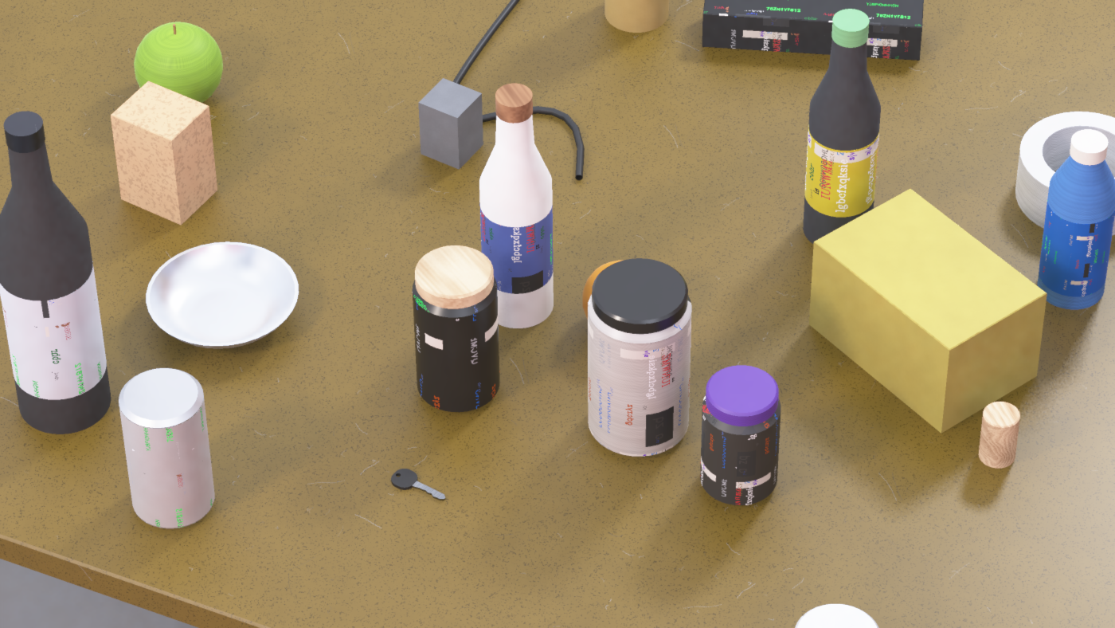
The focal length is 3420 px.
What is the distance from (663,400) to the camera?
2737 millimetres

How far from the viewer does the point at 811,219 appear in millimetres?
2953

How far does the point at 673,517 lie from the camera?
2.734m

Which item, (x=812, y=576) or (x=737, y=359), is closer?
(x=812, y=576)

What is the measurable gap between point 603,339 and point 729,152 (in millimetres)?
409

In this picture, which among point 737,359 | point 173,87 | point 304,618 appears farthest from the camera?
point 173,87

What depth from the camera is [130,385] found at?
8.772 ft

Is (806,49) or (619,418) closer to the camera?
(619,418)

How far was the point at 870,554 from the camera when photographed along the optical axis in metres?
2.703

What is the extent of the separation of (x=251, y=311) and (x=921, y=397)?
1.879 feet

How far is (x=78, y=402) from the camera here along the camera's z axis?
2.787 metres

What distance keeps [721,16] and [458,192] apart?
31.3 centimetres

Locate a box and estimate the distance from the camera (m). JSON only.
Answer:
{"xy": [164, 152], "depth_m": 2.940}

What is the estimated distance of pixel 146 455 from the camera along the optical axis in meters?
2.669

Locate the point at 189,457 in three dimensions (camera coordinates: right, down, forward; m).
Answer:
(-0.288, 0.113, 2.678)

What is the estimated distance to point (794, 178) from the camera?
303.0 cm

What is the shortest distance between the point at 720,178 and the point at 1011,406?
40.5cm

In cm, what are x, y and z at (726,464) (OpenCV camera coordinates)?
(13.4, 11.9, 270.5)
